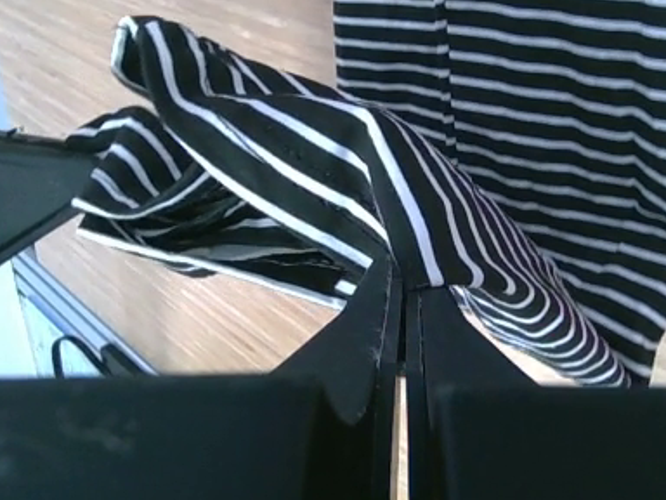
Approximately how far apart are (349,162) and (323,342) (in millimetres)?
73

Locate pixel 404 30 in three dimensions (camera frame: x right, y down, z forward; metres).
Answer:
(0.030, -0.091, 0.273)

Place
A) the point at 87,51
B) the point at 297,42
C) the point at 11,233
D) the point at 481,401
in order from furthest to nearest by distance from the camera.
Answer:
the point at 87,51 > the point at 297,42 > the point at 11,233 > the point at 481,401

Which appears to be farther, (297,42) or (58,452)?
(297,42)

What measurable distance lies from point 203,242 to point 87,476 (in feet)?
0.64

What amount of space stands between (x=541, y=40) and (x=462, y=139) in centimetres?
5.6

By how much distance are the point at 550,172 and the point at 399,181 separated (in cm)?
12.4

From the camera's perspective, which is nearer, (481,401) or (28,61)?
(481,401)

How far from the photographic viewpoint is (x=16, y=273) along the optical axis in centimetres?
83.4

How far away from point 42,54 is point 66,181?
0.39 metres

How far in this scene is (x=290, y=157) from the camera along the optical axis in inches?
6.63

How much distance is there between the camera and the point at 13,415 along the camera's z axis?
0.04 m

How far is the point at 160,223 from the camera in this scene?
0.743 feet

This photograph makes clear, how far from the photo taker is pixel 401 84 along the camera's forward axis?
0.29 metres

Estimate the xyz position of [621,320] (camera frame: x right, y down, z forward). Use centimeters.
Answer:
(10.7, 2.7, 24.5)

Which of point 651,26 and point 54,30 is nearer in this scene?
point 651,26

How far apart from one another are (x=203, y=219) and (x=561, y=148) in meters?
0.13

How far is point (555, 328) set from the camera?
0.668ft

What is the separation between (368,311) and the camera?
107 millimetres

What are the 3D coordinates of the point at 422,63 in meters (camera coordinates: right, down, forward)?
(0.037, -0.077, 0.275)

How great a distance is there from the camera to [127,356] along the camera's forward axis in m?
0.67

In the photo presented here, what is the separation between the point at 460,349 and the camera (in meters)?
0.09

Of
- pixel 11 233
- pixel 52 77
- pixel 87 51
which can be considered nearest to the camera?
pixel 11 233
